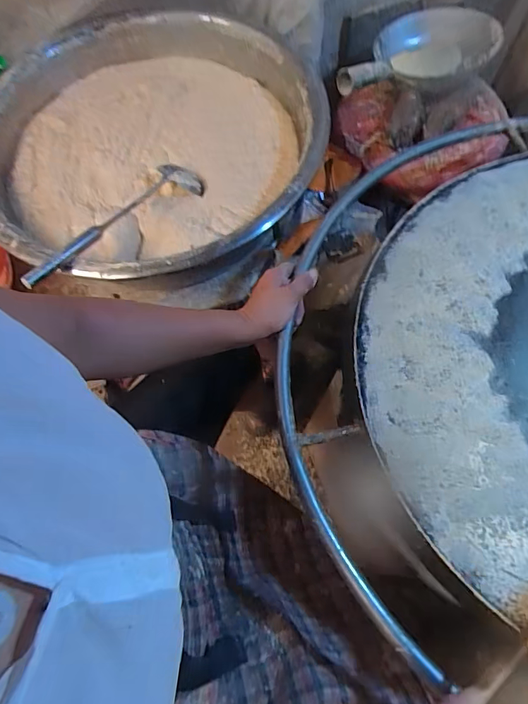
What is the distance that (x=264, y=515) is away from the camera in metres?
0.70

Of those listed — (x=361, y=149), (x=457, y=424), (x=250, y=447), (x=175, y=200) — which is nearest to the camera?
(x=457, y=424)

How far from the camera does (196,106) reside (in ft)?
2.82

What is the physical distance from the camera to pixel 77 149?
81.4 centimetres

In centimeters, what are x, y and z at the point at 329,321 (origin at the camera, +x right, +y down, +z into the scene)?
(20.0, -9.4, 134.0)

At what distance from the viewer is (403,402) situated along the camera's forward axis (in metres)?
0.49

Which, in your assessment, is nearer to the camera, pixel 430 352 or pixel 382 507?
pixel 430 352

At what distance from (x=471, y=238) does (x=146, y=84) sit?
2.340 feet

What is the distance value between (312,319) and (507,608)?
99.9cm

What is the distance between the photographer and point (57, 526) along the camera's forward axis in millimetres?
252

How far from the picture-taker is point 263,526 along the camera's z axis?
0.69m

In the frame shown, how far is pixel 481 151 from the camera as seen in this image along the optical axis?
806mm

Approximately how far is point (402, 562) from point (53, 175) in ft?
3.22

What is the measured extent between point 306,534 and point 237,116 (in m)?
0.76

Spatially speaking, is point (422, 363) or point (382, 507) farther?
point (382, 507)

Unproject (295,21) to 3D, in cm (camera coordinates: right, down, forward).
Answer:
(6.3, -65.8, 87.3)

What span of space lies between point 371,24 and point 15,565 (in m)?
1.16

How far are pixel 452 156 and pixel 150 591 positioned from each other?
85.2 centimetres

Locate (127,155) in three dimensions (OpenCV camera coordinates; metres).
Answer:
(-0.254, -0.366, 0.820)

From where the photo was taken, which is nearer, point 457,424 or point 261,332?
point 457,424

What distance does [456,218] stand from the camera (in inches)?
22.92

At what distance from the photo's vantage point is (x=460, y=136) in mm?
667

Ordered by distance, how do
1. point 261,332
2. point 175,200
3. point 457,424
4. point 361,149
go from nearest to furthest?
point 457,424, point 261,332, point 175,200, point 361,149
